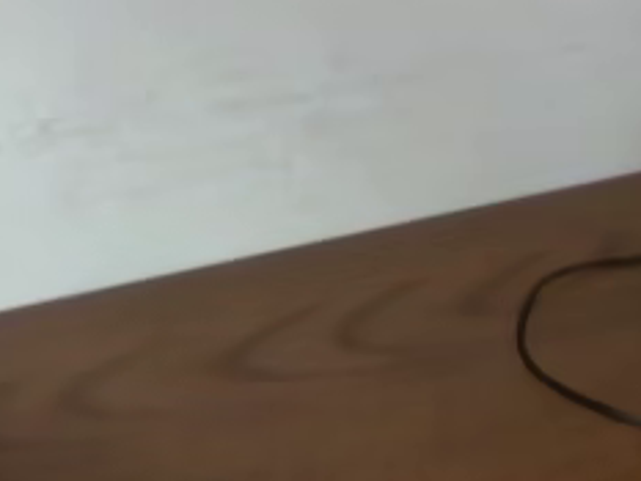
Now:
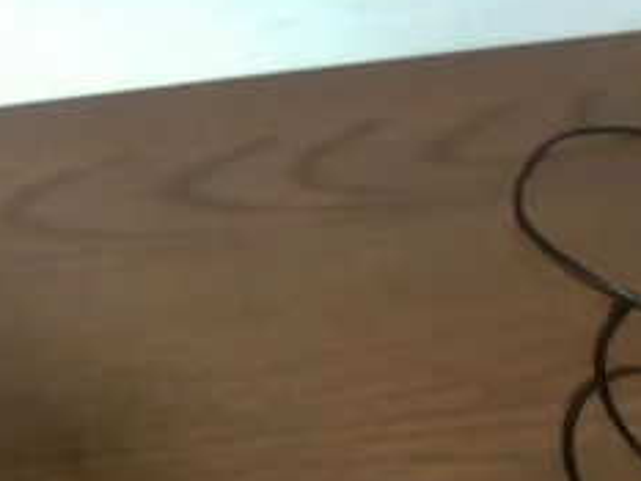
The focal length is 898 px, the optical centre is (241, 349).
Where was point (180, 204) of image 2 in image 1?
[228, 378]
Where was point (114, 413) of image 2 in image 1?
out of view
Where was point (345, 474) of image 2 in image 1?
out of view
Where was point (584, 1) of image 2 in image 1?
[597, 148]
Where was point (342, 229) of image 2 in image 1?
[386, 388]
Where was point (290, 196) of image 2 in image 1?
[332, 361]
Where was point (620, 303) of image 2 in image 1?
out of view
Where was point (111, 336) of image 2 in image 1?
out of view
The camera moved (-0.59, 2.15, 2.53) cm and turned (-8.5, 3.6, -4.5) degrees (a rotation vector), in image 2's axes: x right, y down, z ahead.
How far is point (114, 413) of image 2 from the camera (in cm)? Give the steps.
Same point in image 1: out of view, so can't triangulate
Estimated depth ≈ 51.3 cm
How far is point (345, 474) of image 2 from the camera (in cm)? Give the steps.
Same point in image 1: out of view, so can't triangulate
Estimated depth ≈ 51.0 cm
